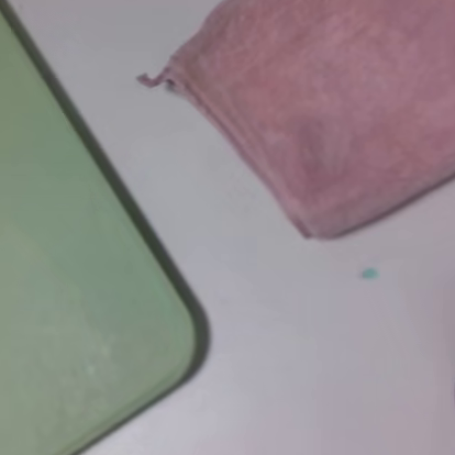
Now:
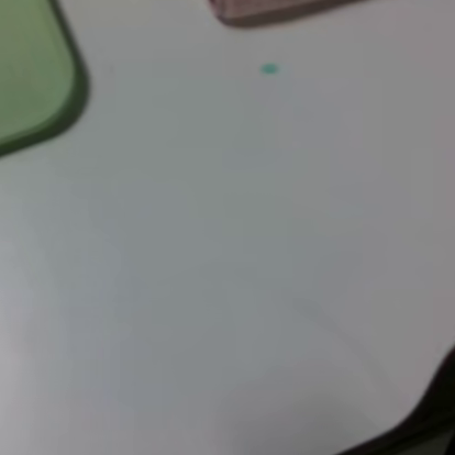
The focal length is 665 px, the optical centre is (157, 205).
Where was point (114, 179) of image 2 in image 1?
[253, 410]
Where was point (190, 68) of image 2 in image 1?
[295, 289]
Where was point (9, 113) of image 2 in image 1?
[149, 365]
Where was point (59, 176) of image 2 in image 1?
[205, 414]
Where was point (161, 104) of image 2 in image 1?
[277, 330]
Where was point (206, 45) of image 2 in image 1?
[304, 263]
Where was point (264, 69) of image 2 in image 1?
[365, 277]
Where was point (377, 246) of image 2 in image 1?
out of view
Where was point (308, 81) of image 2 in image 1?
[411, 282]
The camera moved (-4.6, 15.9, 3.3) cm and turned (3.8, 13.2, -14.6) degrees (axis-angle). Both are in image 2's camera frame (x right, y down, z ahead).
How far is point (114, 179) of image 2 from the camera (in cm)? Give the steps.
Same point in image 1: (253, 410)
Lens distortion: small
Without the rotation = (253, 410) rotated by (-3.8, -13.2, 14.6) degrees = (39, 458)
Parallax in y = 458 - 179 = 279 px
Pixels from centre = 458 - 205 = 253 px
Depth = (focal length × move down - pixels from centre × move ahead) / parallax = (665 × 15.9 - 253 × 3.3) / 279 = (10573.5 - 834.9) / 279 = 9738.6 / 279 = 34.9 cm
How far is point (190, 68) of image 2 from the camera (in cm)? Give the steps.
Same point in image 1: (295, 289)
Lens distortion: small
Without the rotation = (295, 289) rotated by (-3.8, -13.2, 14.6) degrees = (111, 345)
Parallax in y = 345 - 68 = 277 px
Pixels from centre = 345 - 205 = 140 px
Depth = (focal length × move down - pixels from centre × move ahead) / parallax = (665 × 15.9 - 140 × 3.3) / 277 = (10573.5 - 462) / 277 = 10111.5 / 277 = 36.5 cm
